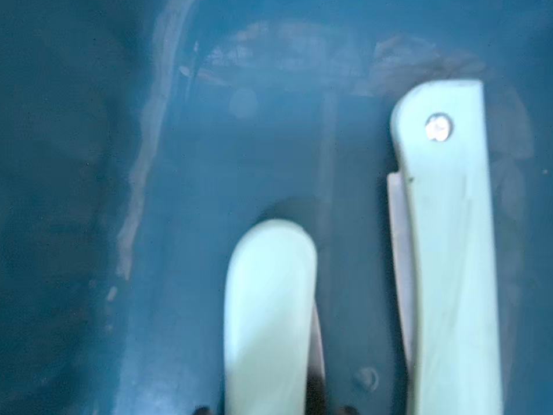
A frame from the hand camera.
<question>Need depth of the spot at pixel <137, 71> from the camera. (Unit: cm) Reply in plain English.</question>
<answer>The depth of the spot at pixel <137, 71> is 9.7 centimetres.</answer>
<question>How far off is the light blue fruit knife @ <269, 332> from whoever took this picture, in cm? Reply in plain English.</question>
<answer>Measured from the camera, the light blue fruit knife @ <269, 332> is 9.1 centimetres away.</answer>
<question>distance from camera to the spot at pixel <447, 372>, in cm? Reply in plain English.</question>
<answer>Measured from the camera, the spot at pixel <447, 372> is 9.5 centimetres away.</answer>
<question>does the spot at pixel <307, 372> sit further than 14 centimetres away from the lens</question>
<answer>no</answer>
<question>Camera-to-spot at pixel <12, 408> range, in cm? Reply in plain English.</question>
<answer>Relative to the camera, the spot at pixel <12, 408> sits at a depth of 7.6 centimetres.</answer>
